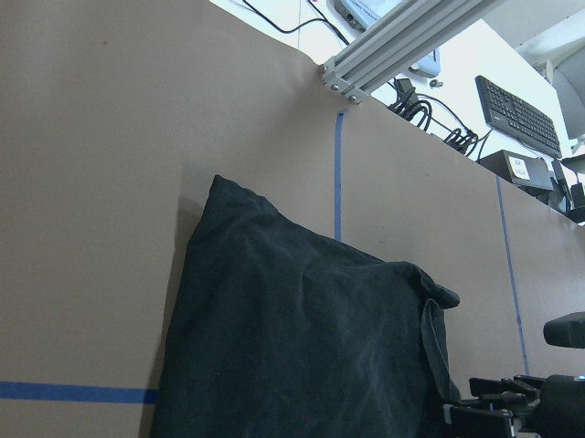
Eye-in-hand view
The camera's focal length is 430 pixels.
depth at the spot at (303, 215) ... 46.0 centimeters.
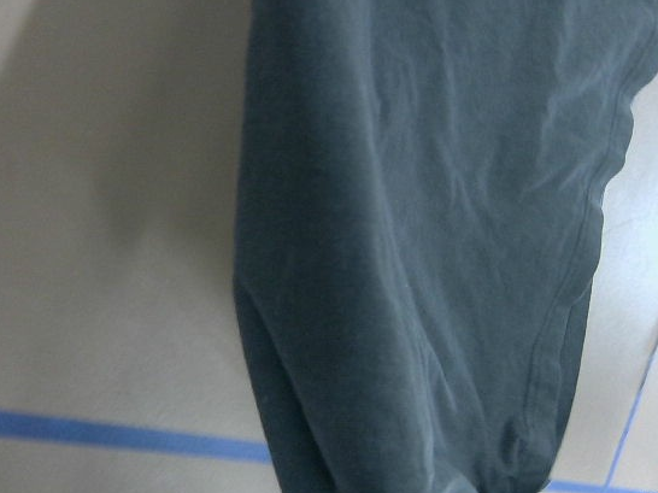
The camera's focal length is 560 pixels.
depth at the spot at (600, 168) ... 40.2 centimeters.
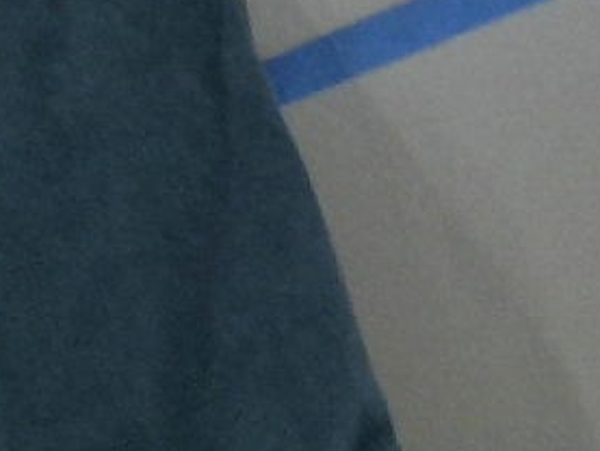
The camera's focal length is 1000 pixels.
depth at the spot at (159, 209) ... 19.9 centimeters.
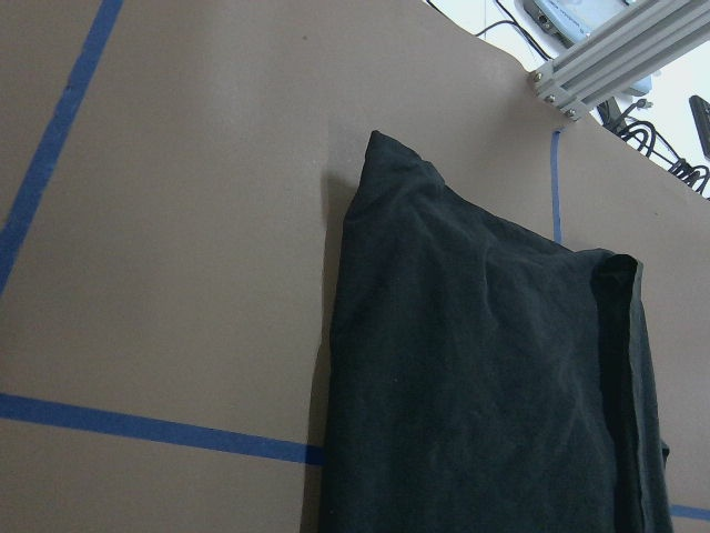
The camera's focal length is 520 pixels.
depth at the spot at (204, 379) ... 27.1 centimeters.
